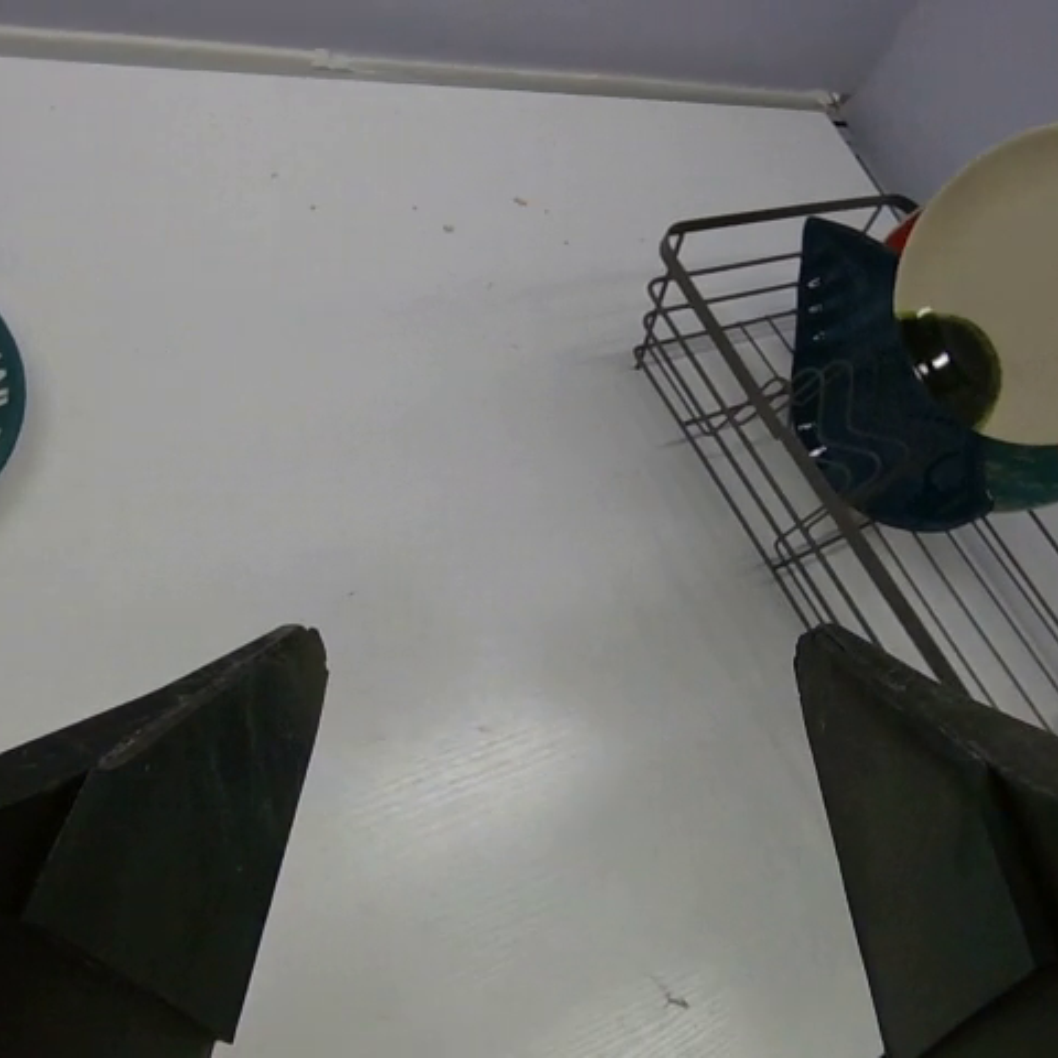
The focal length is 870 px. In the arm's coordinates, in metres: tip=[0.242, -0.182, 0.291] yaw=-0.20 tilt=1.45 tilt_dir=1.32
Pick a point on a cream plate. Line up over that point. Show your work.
Cream plate: pixel (1017, 252)
Spot straight below the gripper: (337, 896)
Error right in the picture ≈ 0.260 m
Error up in the picture ≈ 0.284 m
Picture right, in the arm's axes = (cos(yaw), sin(yaw)) = (cos(-0.20), sin(-0.20)) = (0.980, -0.199)
Picture up, in the arm's axes = (-sin(yaw), cos(yaw)) = (0.199, 0.980)
Move = error right * picture right + error up * picture up = 0.260 * (0.980, -0.199) + 0.284 * (0.199, 0.980) = (0.311, 0.227) m
New position = tip + move = (0.242, -0.182) + (0.311, 0.227) = (0.553, 0.045) m
Distance to move = sqrt(0.311^2 + 0.227^2) = 0.385 m
Already lined up (within 0.02 m)? 0.385 >= 0.02, so no
